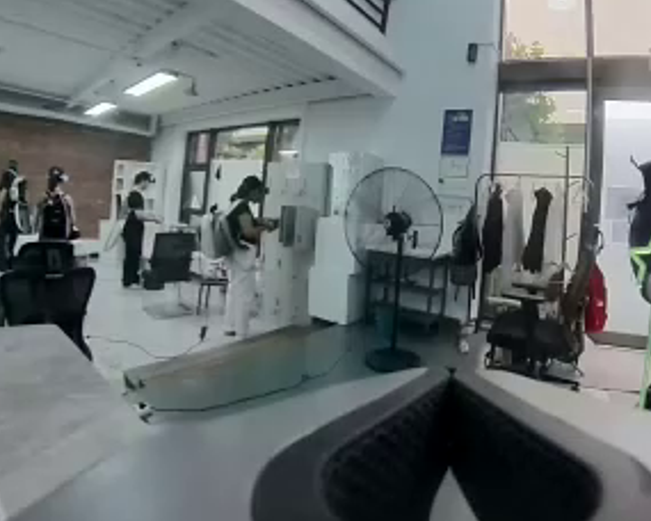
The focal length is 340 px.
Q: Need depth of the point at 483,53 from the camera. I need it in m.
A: 2.67m
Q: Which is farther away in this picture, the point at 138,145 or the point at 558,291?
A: The point at 138,145
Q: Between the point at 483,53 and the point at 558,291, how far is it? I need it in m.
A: 2.36m
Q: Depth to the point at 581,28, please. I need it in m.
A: 2.17m
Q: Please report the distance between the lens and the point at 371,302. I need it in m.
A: 3.45m
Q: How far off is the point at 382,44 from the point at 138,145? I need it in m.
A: 4.69m
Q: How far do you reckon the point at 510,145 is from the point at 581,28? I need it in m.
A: 1.41m
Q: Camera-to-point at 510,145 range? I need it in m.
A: 2.86m
